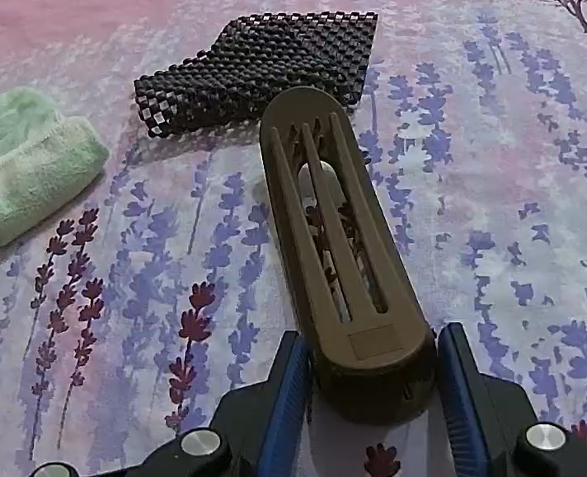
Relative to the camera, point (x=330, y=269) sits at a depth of 13 centimeters.
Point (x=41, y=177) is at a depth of 18 centimeters.
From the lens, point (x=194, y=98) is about 19 centimeters away.
